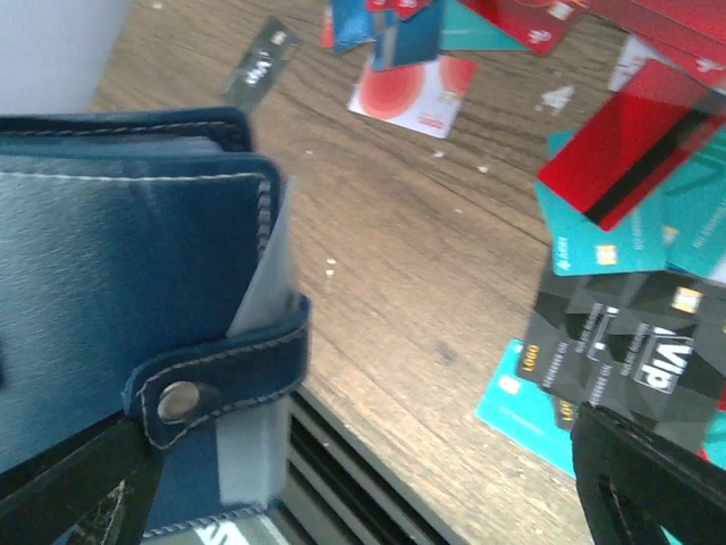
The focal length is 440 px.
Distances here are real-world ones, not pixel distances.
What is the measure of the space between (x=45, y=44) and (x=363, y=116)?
1.498ft

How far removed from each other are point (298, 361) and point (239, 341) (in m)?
0.013

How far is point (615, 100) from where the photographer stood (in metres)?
0.248

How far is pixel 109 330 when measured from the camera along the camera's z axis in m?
0.075

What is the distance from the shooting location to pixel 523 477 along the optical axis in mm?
255

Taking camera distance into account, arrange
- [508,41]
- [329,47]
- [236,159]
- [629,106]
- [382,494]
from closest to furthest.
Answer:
1. [236,159]
2. [629,106]
3. [508,41]
4. [382,494]
5. [329,47]

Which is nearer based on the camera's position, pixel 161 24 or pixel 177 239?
pixel 177 239

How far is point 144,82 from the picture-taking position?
479 millimetres

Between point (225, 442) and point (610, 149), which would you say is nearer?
point (225, 442)

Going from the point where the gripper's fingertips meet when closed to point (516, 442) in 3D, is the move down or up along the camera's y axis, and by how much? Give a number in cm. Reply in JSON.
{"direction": "down", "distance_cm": 6.5}

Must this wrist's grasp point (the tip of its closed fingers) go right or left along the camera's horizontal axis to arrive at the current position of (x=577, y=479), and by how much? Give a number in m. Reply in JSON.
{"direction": "right", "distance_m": 0.045}

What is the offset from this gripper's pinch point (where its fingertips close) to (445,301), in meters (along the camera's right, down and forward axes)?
(0.053, -0.016, 0.193)

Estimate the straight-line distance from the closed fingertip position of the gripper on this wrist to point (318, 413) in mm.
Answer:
253

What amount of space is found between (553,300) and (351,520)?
0.663ft

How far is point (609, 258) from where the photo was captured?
0.240 metres

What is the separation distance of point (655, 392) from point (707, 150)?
126mm

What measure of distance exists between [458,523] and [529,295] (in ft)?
0.482

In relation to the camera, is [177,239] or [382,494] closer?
[177,239]

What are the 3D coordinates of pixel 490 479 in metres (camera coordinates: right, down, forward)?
(0.078, 0.124, 0.264)

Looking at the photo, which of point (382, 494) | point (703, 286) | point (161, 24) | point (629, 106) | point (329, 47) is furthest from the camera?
point (161, 24)

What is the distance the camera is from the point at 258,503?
0.098 m

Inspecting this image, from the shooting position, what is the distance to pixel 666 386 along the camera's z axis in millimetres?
221

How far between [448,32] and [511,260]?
165 mm

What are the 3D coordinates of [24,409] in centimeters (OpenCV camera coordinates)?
(-6.2, 2.5, 8.1)

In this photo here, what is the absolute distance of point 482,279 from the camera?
0.277 meters

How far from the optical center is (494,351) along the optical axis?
27.0cm

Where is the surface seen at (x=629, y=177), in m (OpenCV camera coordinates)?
(0.147, -0.052, 0.240)
